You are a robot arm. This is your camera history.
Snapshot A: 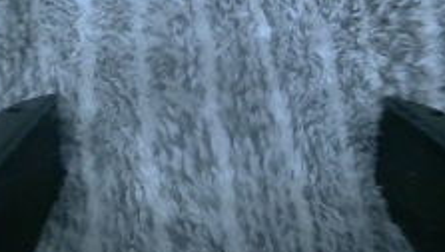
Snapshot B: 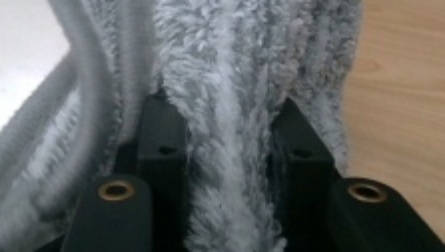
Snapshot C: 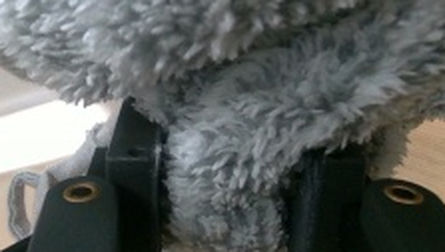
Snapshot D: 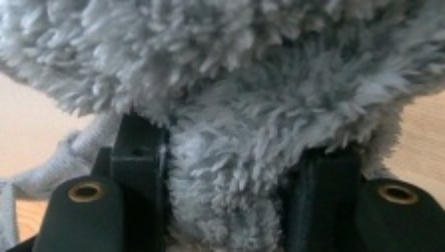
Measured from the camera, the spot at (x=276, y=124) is 0.074m away.
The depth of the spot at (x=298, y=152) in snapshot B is 0.082m.
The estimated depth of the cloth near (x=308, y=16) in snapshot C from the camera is 0.063m.
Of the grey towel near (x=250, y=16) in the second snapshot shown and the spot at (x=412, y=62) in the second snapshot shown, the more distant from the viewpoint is the spot at (x=412, y=62) in the second snapshot shown.
